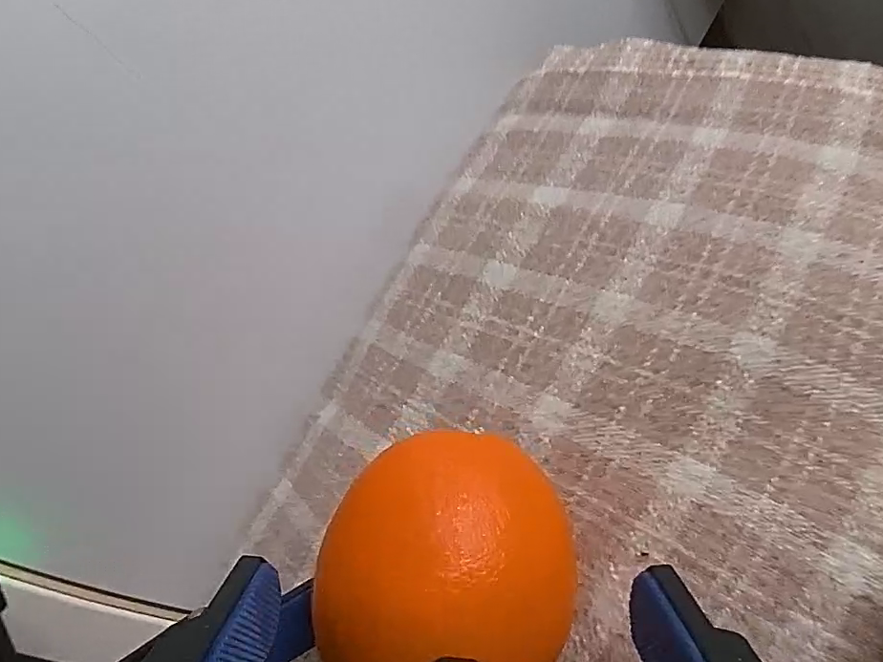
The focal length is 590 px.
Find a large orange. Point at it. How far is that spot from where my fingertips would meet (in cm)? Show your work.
Where the fingertips would meet: pixel (453, 579), depth: about 12.9 cm
Large orange: pixel (446, 553), depth: about 11.9 cm
Forward = object depth - fingertip depth = 11.9 - 12.9 = -1.0 cm
Right of the fingertips: about -0.1 cm
Down from the fingertips: about -0.9 cm
Distance = sqrt(forward^2 + right^2 + down^2) = sqrt((-1.0)^2 + (-0.1)^2 + (-0.9)^2) = 1.3 cm
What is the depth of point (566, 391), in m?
0.18
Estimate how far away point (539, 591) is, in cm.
12.2
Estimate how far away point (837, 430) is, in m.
0.12
